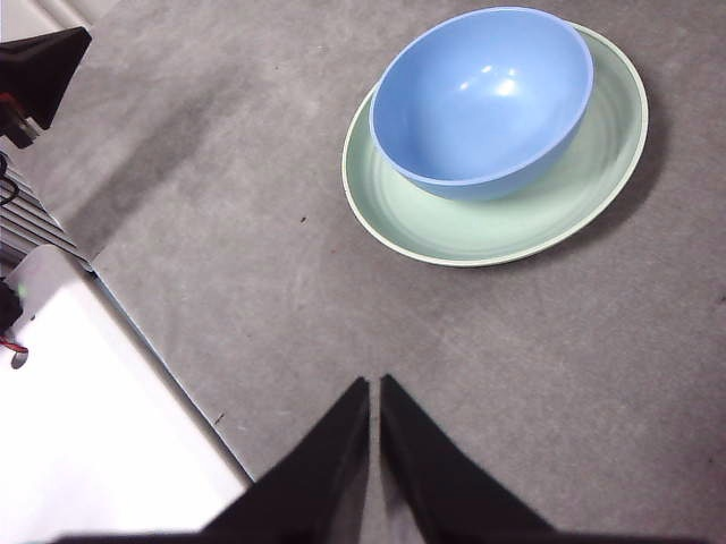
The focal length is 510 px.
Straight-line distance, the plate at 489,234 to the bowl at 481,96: 108mm.
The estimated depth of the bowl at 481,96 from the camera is 366mm.
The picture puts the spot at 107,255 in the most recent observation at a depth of 463mm.
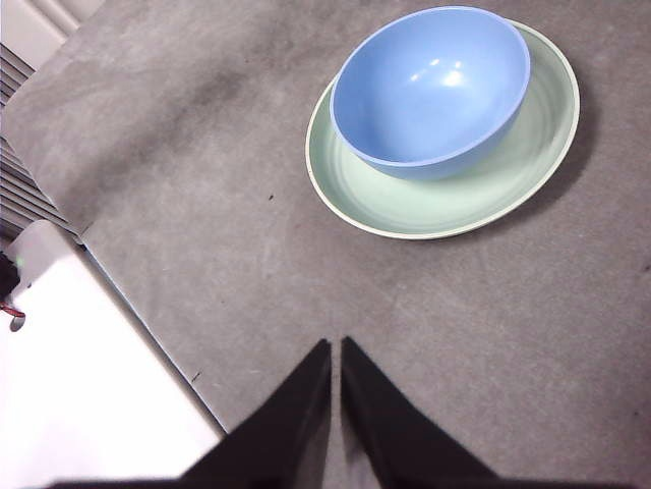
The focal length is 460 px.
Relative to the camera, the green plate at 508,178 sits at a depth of 319mm.
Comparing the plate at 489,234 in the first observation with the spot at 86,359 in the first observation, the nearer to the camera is the plate at 489,234 in the first observation.
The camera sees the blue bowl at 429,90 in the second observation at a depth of 367mm.
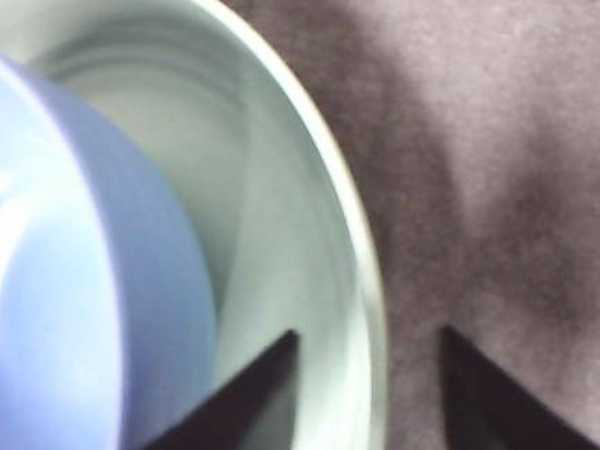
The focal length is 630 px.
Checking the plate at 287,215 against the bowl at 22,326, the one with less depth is the plate.
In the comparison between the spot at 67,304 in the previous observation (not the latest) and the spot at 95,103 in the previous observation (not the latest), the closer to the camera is the spot at 67,304 in the previous observation (not the latest).
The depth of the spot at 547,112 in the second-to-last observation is 321mm.
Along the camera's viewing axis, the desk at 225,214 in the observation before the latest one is 409mm out.
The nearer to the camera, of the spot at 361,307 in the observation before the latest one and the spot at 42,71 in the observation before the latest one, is the spot at 361,307 in the observation before the latest one.
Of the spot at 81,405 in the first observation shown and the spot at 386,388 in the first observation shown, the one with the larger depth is the spot at 81,405 in the first observation shown.
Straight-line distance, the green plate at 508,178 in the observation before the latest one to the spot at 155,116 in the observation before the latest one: 379mm.
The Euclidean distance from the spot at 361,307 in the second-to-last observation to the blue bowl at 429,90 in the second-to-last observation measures 182mm.
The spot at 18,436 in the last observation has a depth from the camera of 186mm.
